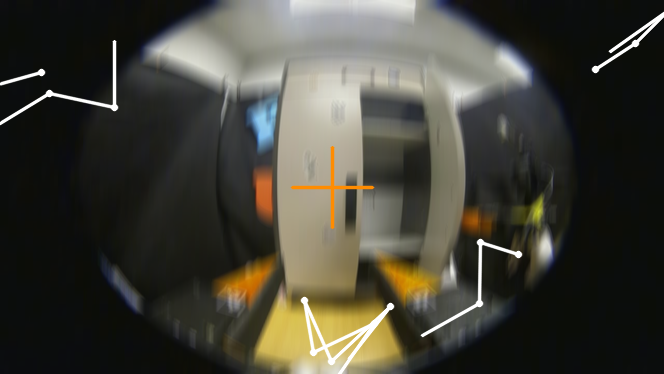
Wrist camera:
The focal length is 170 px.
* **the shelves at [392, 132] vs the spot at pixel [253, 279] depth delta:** 38.1 cm
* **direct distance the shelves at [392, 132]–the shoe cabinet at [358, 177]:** 20.9 cm
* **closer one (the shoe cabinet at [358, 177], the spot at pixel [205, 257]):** The shoe cabinet at [358, 177]
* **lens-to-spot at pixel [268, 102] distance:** 88.7 cm
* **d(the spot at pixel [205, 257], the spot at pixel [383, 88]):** 124.5 cm
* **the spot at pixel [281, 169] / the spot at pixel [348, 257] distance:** 37.0 cm
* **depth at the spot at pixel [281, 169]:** 46.0 cm
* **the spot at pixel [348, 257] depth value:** 48.6 cm
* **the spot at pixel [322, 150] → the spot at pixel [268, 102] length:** 77.2 cm
